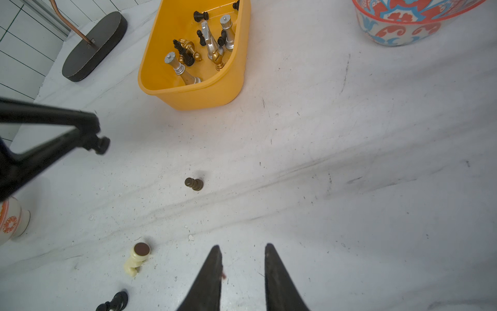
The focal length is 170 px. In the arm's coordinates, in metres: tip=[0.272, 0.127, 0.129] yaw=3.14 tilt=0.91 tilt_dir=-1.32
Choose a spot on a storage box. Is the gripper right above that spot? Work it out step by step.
Storage box: pixel (188, 99)
Spot straight below the gripper: (274, 245)
Error right in the picture ≈ -0.103 m
Error up in the picture ≈ 0.176 m
Picture right, in the arm's axes = (cos(yaw), sin(yaw)) = (cos(3.14), sin(3.14)) = (-1.000, 0.002)
Picture up, in the arm's axes = (-sin(yaw), cos(yaw)) = (-0.002, -1.000)
Move = error right · picture right + error up · picture up = -0.103 · (-1.000, 0.002) + 0.176 · (-0.002, -1.000) = (0.103, -0.176) m
Goal = tip + move = (0.272, 0.127) + (0.103, -0.176) = (0.375, -0.049) m
Distance to move = √(0.103² + (-0.176)²) = 0.204 m
Lined up (within 0.02 m)? 0.204 ≥ 0.02, so no
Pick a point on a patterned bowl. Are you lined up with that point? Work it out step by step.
Patterned bowl: pixel (398, 29)
Spot straight below the gripper: (274, 245)
Error right in the picture ≈ 0.149 m
Error up in the picture ≈ 0.191 m
Picture right, in the arm's axes = (cos(yaw), sin(yaw)) = (cos(3.14), sin(3.14)) = (-1.000, 0.002)
Picture up, in the arm's axes = (-sin(yaw), cos(yaw)) = (-0.002, -1.000)
Move = error right · picture right + error up · picture up = 0.149 · (-1.000, 0.002) + 0.191 · (-0.002, -1.000) = (-0.149, -0.191) m
Goal = tip + move = (0.272, 0.127) + (-0.149, -0.191) = (0.123, -0.064) m
Distance to move = √((-0.149)² + (-0.191)²) = 0.242 m
Lined up (within 0.02 m)? 0.242 ≥ 0.02, so no
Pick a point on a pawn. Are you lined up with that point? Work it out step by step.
Pawn: pixel (193, 184)
Spot straight below the gripper: (274, 245)
Error right in the picture ≈ -0.098 m
Error up in the picture ≈ 0.066 m
Picture right, in the arm's axes = (cos(yaw), sin(yaw)) = (cos(3.14), sin(3.14)) = (-1.000, 0.002)
Picture up, in the arm's axes = (-sin(yaw), cos(yaw)) = (-0.002, -1.000)
Move = error right · picture right + error up · picture up = -0.098 · (-1.000, 0.002) + 0.066 · (-0.002, -1.000) = (0.098, -0.066) m
Goal = tip + move = (0.272, 0.127) + (0.098, -0.066) = (0.370, 0.061) m
Distance to move = √(0.098² + (-0.066)²) = 0.118 m
Lined up (within 0.02 m)? 0.118 ≥ 0.02, so no
